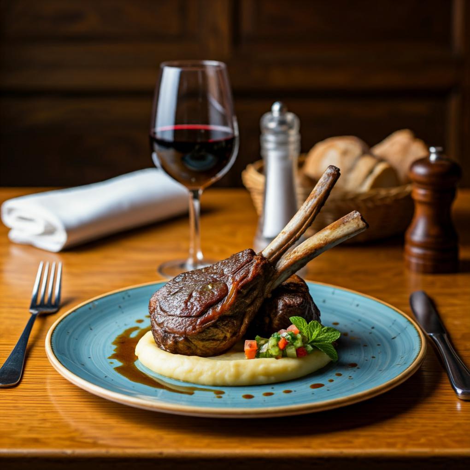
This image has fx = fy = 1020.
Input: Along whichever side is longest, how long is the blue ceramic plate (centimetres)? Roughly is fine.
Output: 28
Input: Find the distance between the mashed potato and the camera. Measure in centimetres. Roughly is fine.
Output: 75
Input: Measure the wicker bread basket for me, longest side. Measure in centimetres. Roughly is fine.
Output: 19
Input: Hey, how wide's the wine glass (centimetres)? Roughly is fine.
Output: 8
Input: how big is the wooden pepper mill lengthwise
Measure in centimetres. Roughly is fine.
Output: 12
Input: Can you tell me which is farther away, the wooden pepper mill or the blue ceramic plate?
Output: wooden pepper mill
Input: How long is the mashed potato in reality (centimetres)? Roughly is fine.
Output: 13
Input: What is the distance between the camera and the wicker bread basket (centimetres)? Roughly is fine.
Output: 108
